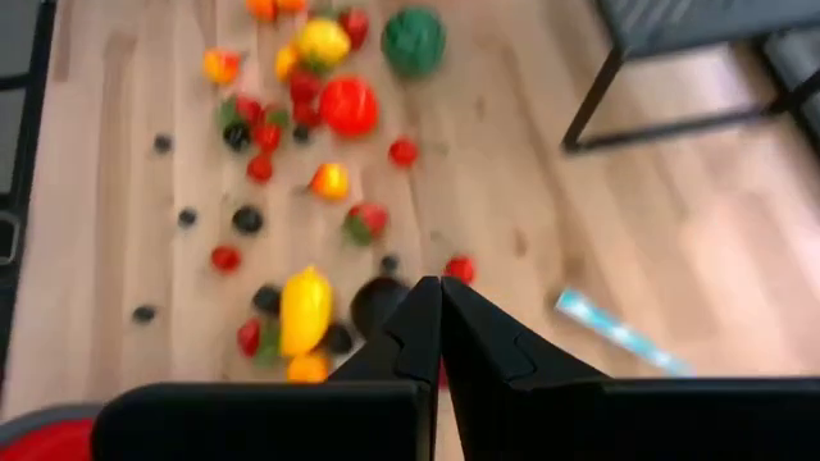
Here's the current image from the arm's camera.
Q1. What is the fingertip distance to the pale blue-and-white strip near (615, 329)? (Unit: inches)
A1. 10.6 in

